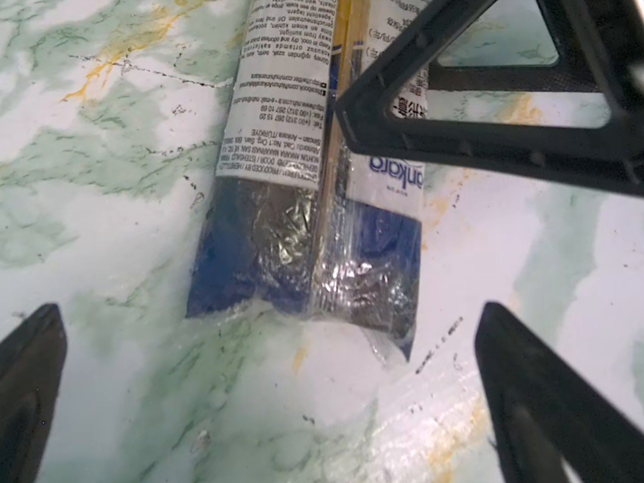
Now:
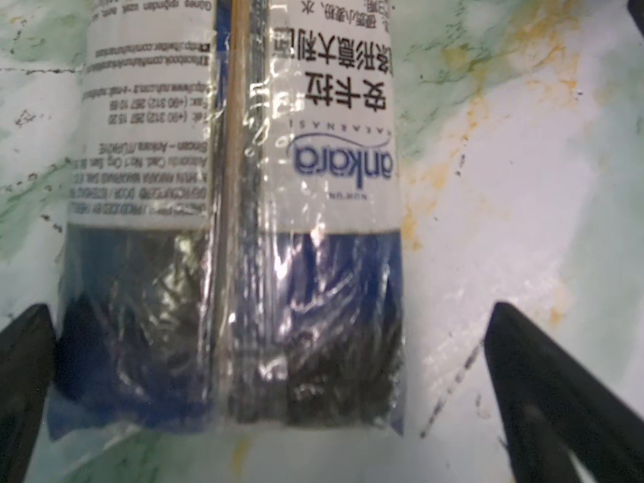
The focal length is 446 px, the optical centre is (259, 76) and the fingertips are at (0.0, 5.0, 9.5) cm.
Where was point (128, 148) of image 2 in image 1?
[272, 135]
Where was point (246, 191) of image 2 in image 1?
[340, 173]
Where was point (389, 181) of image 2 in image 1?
[419, 191]
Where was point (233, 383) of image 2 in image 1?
[323, 286]
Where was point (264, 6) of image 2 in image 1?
[359, 68]
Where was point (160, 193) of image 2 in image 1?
[290, 164]
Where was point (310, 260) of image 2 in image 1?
[374, 223]
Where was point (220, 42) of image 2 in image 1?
[331, 84]
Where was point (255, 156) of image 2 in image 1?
[347, 154]
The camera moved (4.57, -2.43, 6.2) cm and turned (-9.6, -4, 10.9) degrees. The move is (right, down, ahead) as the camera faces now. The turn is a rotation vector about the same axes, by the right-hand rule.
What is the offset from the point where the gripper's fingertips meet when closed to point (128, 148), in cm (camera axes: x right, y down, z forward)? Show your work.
In image 1: (272, 135)
Lens distortion: small
With the camera's turn undone = (272, 135) rotated by (9.6, 4, -10.9) degrees = (307, 54)
Disparity in x = 307 - 128 = 179 px
Pixels from centre = 307 - 259 = 48 px
Depth = (focal length * move right - pixels from centre * move ahead) / disparity = (446 * 4.57 - 48 * 6.2) / 179 = (2038.22 - 297.6) / 179 = 1740.62 / 179 = 9.7 cm
Right of the camera = (x - centre x) * depth / focal length = (128 - 259) * 9.7 / 446 = -2.8 cm
Down from the camera = (y - centre y) * depth / focal length = (148 - 76) * 9.7 / 446 = 1.6 cm
From the fingertips = (right, down, depth) - fingertips = (-2.8, 1.6, 9.7) - (0.0, 5.0, 9.5) = (-2.8, -3.4, 0.2) cm
Between the fingers? no
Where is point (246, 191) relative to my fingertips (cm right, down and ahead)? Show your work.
In image 1: (340, 173)
Lens distortion: small
With the camera's turn undone = (340, 173) rotated by (9.6, 4, -10.9) degrees = (381, 78)
Disparity in x = 381 - 246 = 135 px
Pixels from centre = 381 - 259 = 122 px
Depth = (focal length * move right - pixels from centre * move ahead) / disparity = (446 * 4.57 - 122 * 6.2) / 135 = (2038.22 - 756.4) / 135 = 1281.82 / 135 = 9.5 cm
Right of the camera = (x - centre x) * depth / focal length = (246 - 259) * 9.5 / 446 = -0.3 cm
Down from the camera = (y - centre y) * depth / focal length = (191 - 76) * 9.5 / 446 = 2.4 cm
From the fingertips = (right, down, depth) - fingertips = (-0.3, 2.4, 9.5) - (0.0, 5.0, 9.5) = (-0.3, -2.6, 0.0) cm
Between the fingers? no
